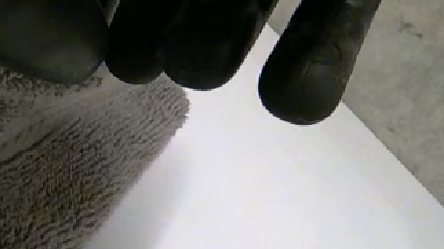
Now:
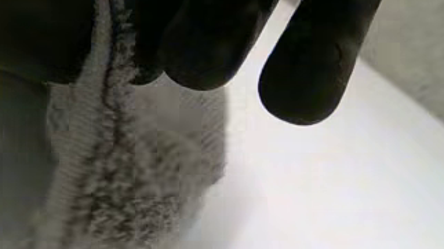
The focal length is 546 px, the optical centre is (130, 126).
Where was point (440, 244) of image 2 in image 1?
[318, 217]
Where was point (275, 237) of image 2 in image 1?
[166, 202]
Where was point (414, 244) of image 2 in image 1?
[294, 216]
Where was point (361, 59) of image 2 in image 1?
hidden
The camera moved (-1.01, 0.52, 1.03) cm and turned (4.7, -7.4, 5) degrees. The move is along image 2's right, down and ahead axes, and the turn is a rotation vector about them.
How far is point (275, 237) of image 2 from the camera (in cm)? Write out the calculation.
Same point in image 1: (166, 202)
Lens distortion: small
Corrected for the turn = (166, 202) rotated by (-4.7, 7.4, -5) degrees = (248, 243)
Parallax in x = 248 − 275 = -27 px
Pixels from centre = 248 − 130 = 118 px
Depth = (focal length × move right − pixels from centre × move ahead) / parallax = (546 × (-1.01) − 118 × 1.03) / (-27) = (-551.46 − 121.54) / (-27) = -673 / (-27) = 24.9 cm
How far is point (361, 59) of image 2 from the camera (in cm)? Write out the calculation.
Same point in image 1: hidden, so can't triangulate
Depth ≈ 61.8 cm
